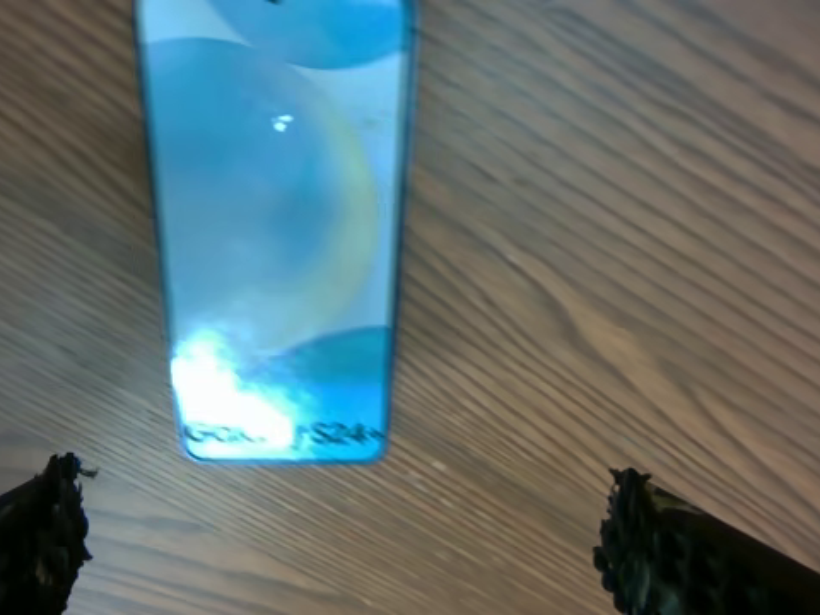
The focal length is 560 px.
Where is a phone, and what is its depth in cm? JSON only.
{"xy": [275, 76], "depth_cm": 15.3}
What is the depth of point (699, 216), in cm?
18.3
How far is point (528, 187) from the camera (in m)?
0.18
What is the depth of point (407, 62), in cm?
15.4
